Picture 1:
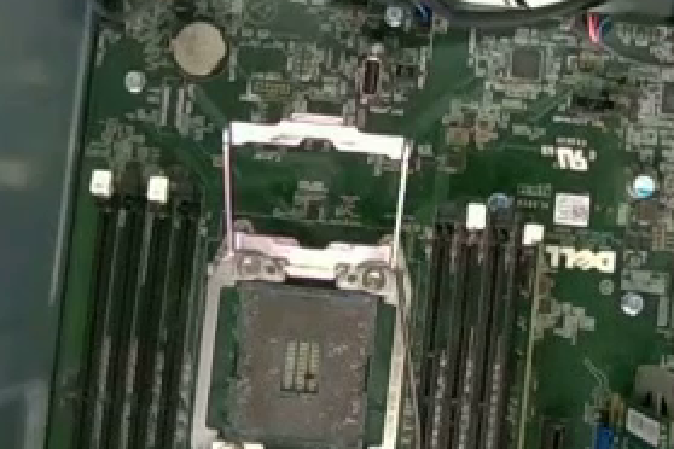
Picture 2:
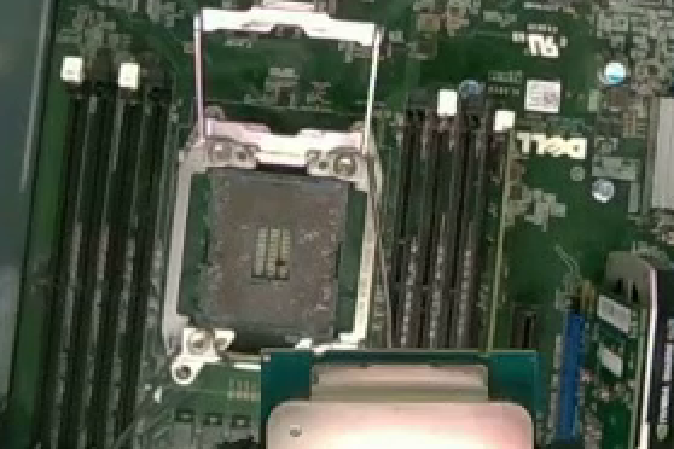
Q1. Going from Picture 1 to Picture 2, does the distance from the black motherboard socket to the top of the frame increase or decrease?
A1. decrease

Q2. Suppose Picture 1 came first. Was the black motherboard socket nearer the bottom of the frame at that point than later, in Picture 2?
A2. yes

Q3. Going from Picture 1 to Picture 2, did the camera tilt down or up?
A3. down

